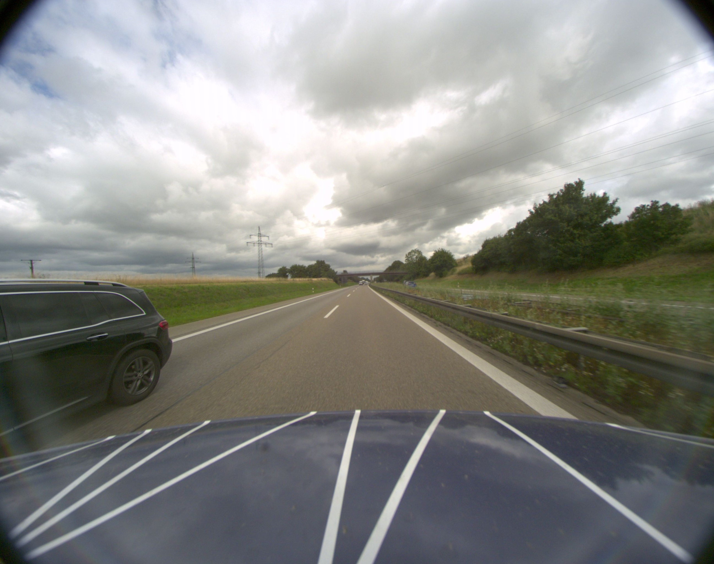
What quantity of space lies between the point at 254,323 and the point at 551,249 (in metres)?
28.7

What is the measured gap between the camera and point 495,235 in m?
39.5

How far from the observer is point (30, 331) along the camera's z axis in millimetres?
2596

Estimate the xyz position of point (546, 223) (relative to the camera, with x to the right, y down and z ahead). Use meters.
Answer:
(19.06, -6.22, 25.37)

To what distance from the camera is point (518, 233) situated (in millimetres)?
31555

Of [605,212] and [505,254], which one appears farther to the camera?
[505,254]

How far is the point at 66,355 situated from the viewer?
2.59m

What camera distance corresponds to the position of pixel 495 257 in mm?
39599

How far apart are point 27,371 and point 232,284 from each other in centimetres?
2420

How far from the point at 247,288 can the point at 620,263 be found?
3375cm

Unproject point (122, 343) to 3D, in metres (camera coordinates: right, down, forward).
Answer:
(-3.08, 0.76, 3.28)

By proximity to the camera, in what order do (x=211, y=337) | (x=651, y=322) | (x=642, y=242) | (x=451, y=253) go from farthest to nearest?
(x=451, y=253), (x=642, y=242), (x=211, y=337), (x=651, y=322)

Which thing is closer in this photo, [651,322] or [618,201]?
[651,322]

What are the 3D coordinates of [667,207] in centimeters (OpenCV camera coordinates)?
(2302, -573, 1868)

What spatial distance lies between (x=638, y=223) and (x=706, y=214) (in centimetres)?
753

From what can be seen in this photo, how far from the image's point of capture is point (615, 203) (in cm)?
2241

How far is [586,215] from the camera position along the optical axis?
23612mm

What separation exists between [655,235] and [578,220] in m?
5.78

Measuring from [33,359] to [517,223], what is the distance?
38894mm

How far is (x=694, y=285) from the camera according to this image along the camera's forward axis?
14.6 meters

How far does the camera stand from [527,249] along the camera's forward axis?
31794mm

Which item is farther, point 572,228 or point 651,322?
point 572,228

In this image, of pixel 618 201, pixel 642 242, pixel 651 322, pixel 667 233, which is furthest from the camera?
pixel 618 201
